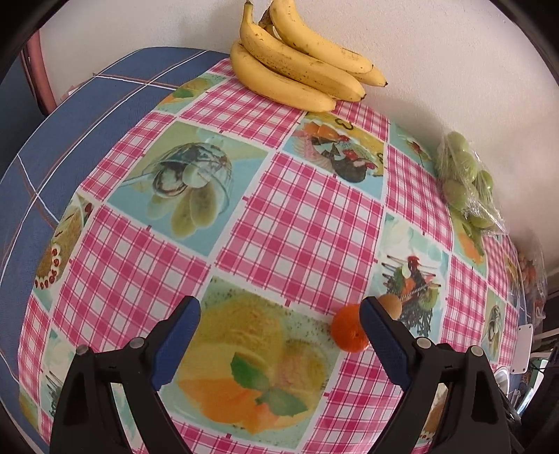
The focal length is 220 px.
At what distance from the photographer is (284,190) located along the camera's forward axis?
186 mm

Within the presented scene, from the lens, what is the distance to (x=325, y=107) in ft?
0.737

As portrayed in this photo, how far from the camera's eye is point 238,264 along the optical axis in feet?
0.513

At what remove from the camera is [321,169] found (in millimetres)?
203

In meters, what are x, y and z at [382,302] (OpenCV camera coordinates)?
(0.083, 0.050, 0.153)

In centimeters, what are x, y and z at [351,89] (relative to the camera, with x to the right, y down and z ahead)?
(8.4, -17.3, 19.2)

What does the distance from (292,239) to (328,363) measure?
0.104 meters

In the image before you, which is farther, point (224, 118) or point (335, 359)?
point (224, 118)

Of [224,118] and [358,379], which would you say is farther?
[224,118]

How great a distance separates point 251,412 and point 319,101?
0.321 meters

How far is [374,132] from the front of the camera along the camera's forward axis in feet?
0.846

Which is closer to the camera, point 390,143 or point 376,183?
point 376,183

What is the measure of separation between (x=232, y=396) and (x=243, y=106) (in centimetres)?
29.0

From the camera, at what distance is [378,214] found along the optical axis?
0.658 ft

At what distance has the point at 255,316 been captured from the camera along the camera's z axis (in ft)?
0.481

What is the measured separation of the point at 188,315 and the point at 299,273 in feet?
0.305

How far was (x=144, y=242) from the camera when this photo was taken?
0.478 ft
